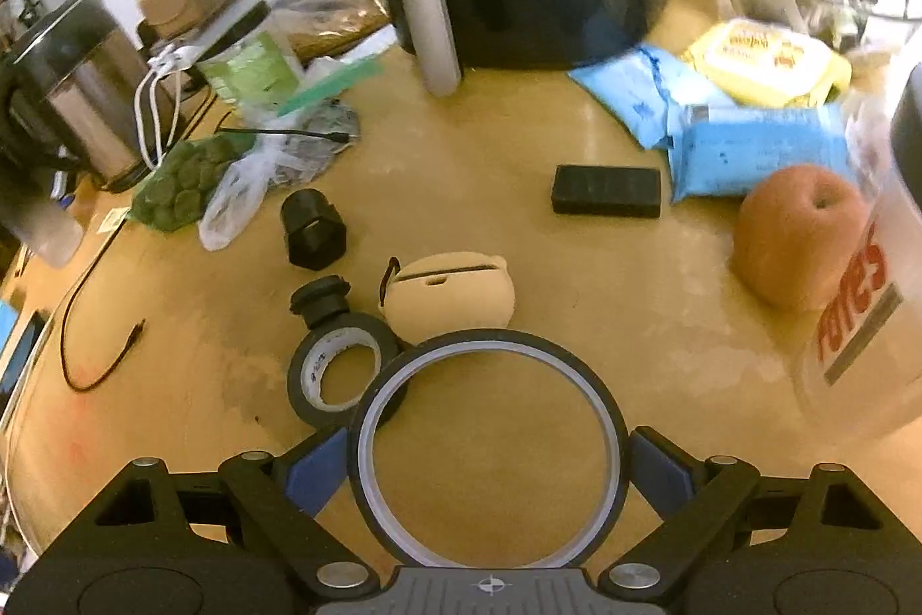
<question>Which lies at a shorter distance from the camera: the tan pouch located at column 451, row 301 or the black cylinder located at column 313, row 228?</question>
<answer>the tan pouch</answer>
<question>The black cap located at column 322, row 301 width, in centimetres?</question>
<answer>Probably around 2.5 cm.</answer>
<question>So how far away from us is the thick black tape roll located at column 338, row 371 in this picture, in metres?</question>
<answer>It's roughly 0.292 m from the lens.</answer>
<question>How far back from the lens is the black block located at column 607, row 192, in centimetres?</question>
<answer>Close to 29.5 cm.</answer>
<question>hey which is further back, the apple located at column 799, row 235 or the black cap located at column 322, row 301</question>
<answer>The black cap sits farther back.</answer>
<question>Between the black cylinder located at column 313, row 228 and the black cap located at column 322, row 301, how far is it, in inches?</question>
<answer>approx 2.2 in</answer>
